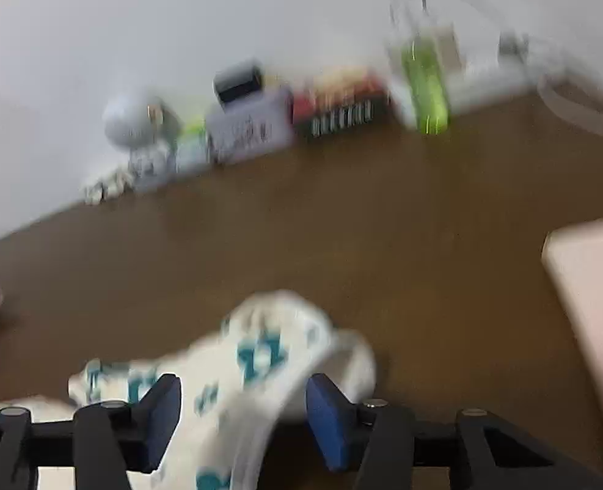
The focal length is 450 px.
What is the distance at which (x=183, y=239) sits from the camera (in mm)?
413

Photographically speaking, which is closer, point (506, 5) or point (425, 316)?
point (425, 316)

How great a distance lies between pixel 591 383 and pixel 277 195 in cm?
31.0

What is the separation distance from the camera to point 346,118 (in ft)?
1.579

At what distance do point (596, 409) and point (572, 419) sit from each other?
0.038ft

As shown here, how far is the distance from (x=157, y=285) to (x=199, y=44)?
34.8 cm

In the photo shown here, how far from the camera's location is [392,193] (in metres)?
0.346

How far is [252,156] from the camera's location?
0.527 m

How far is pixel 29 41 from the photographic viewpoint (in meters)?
0.544

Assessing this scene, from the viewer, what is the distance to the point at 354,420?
96 mm

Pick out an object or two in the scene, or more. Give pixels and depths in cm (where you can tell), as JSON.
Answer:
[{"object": "floral garment", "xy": [245, 380]}, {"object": "clutter", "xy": [245, 123], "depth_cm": 52.8}]

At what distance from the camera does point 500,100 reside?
41.7 cm

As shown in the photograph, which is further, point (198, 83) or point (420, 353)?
point (198, 83)

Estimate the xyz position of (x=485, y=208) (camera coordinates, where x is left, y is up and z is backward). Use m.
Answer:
(-0.123, 0.026, -0.287)

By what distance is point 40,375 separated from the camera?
1.018ft

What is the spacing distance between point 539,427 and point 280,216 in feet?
0.881

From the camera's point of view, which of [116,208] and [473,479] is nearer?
[473,479]

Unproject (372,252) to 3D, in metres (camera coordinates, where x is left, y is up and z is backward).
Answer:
(-0.046, -0.005, -0.292)
